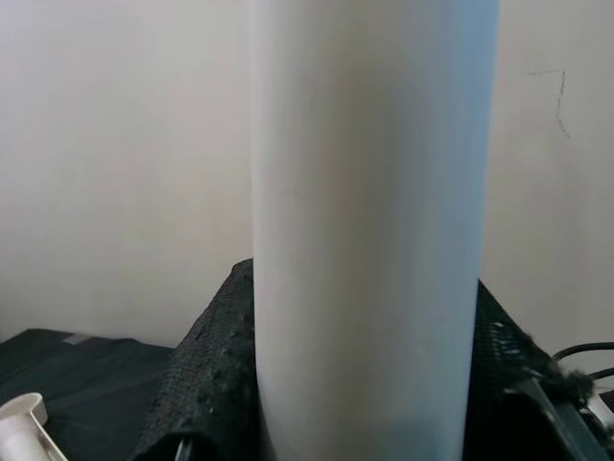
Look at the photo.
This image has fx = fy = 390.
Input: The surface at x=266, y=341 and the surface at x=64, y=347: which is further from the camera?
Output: surface at x=64, y=347
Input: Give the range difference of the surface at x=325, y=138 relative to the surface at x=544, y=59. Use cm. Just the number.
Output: -39
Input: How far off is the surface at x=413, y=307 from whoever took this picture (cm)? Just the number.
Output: 6
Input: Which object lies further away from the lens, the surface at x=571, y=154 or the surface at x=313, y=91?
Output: surface at x=571, y=154
